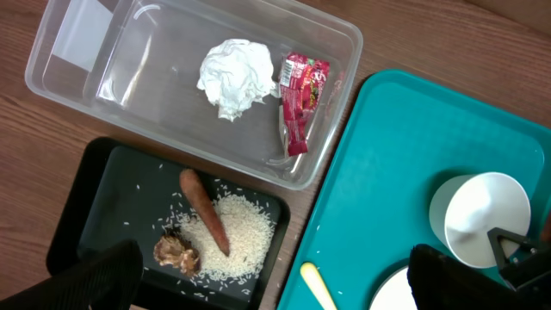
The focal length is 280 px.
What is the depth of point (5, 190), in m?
0.380
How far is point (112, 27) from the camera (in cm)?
36.6
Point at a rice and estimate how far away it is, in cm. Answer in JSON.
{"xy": [247, 224], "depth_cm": 38.4}
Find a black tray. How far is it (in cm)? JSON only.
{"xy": [108, 202], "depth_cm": 38.2}
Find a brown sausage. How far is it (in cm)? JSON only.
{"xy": [190, 182], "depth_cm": 35.9}
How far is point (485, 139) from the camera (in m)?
0.399
